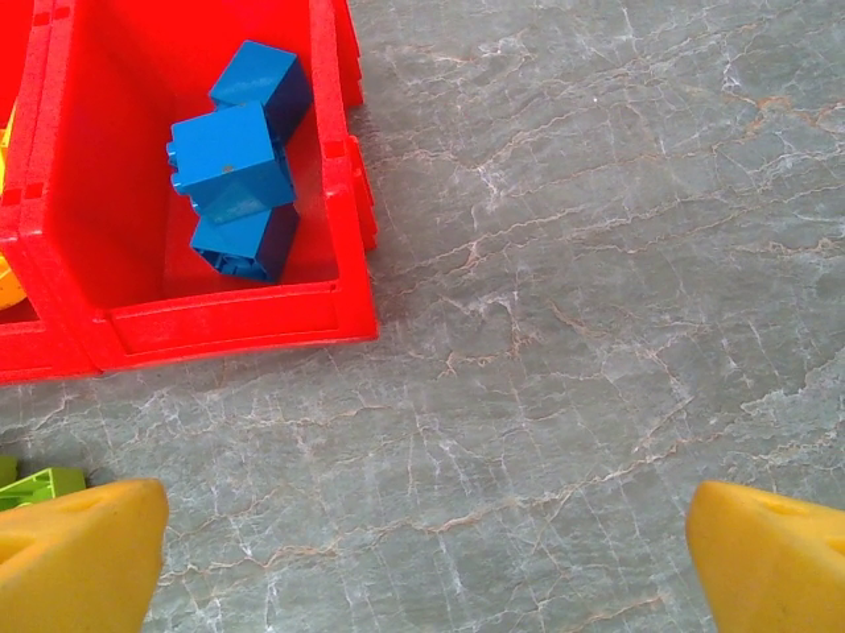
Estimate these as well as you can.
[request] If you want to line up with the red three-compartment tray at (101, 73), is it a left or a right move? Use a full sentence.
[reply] To bring the tool in line with the red three-compartment tray at (101, 73), nudge it left.
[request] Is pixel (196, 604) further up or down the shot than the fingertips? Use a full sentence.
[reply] Pixel (196, 604) is further down in the shot.
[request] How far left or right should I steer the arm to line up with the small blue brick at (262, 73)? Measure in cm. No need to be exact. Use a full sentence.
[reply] Centering the tool tip on the small blue brick at (262, 73) calls for a sideways translation of 8cm to the left.
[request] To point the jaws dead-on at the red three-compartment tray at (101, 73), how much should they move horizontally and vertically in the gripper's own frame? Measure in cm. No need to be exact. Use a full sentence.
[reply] The in-plane displacement from the gripper axis to the red three-compartment tray at (101, 73) amounts to 15cm to the left and 7cm up.
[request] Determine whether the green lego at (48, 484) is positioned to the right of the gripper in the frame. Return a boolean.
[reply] False
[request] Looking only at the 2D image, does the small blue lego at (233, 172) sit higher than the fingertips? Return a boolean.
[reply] True.
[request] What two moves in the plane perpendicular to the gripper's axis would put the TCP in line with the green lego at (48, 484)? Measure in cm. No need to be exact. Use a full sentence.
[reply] To line the gripper up with the green lego at (48, 484) in its own frame, it should move 16cm to the left and 9cm down.
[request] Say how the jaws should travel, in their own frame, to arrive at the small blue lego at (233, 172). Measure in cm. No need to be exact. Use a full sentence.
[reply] The fingertips will meet the small blue lego at (233, 172) after a gripper-frame move of 8cm to the left, 3cm up and 14cm forward.
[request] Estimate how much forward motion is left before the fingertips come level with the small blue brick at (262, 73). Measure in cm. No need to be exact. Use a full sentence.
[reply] The axial distance from the jaws to the small blue brick at (262, 73) is 21cm.
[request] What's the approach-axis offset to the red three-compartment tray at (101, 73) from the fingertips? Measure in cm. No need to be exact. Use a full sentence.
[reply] For the fingertips to be even with the red three-compartment tray at (101, 73), the arm must advance 18cm.
